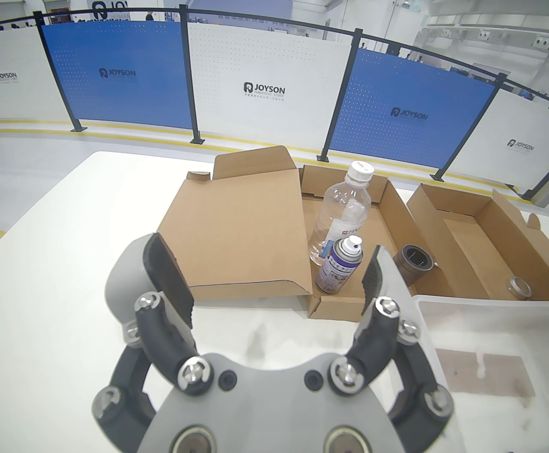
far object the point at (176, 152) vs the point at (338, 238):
The point at (176, 152)
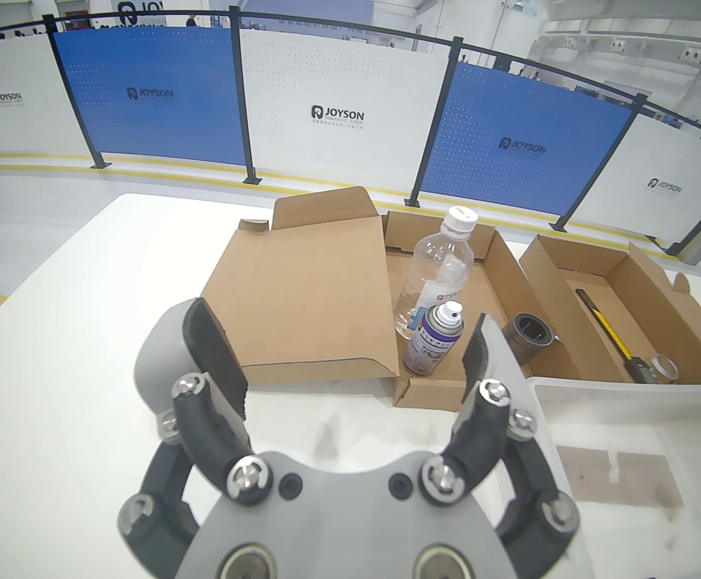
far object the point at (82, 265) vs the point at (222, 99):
The point at (222, 99)
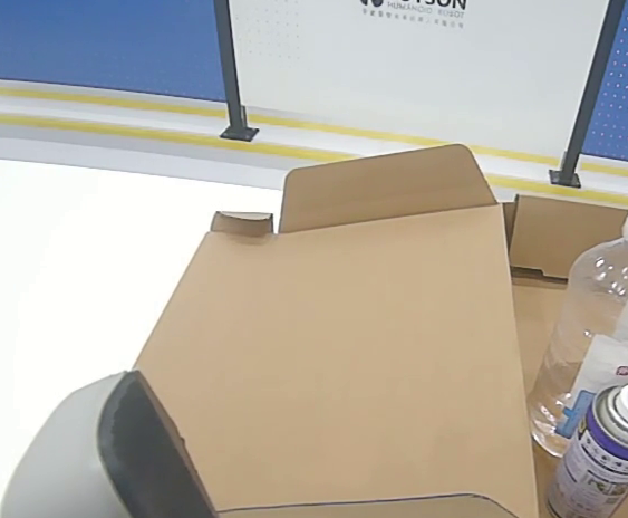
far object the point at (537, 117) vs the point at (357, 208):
The point at (537, 117)
